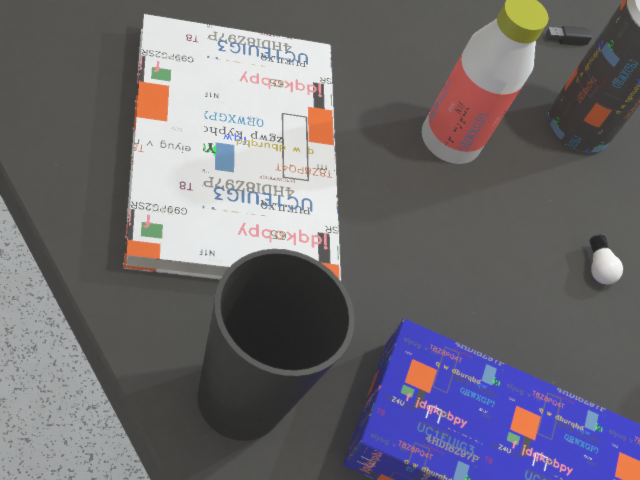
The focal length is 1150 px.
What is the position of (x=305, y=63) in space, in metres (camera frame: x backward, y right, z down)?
(-0.825, -0.010, -0.126)

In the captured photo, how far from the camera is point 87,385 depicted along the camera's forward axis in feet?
4.50

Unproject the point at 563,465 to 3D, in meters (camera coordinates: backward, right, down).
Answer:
(-0.683, 0.144, 0.133)

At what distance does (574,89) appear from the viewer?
2.757 feet

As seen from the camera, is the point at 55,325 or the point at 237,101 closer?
the point at 237,101

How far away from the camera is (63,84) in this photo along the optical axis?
779 mm

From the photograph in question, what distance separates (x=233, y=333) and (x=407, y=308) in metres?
0.14

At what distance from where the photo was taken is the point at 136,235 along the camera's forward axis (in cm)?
71.2

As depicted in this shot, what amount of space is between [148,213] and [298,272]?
0.14m

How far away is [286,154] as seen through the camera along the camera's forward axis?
2.549 ft

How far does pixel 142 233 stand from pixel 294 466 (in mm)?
171

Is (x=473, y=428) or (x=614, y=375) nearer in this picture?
(x=473, y=428)

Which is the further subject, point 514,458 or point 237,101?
point 237,101

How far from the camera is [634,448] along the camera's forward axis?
2.304 feet

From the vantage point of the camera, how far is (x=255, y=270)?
0.62 m

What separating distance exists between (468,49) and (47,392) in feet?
2.57

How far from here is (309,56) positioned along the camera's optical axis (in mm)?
830
